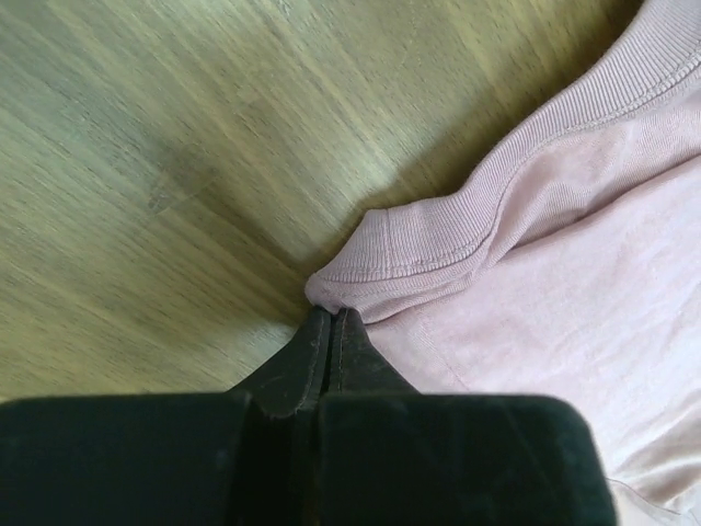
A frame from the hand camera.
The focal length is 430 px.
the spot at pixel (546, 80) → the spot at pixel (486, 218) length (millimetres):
48
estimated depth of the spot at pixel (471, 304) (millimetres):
164
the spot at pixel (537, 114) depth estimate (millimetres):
136
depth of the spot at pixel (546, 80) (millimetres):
139
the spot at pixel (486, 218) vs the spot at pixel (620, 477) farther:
spot at pixel (620, 477)
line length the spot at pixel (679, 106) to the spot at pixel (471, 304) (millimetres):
100
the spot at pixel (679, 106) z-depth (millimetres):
149
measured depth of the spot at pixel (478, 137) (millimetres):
141
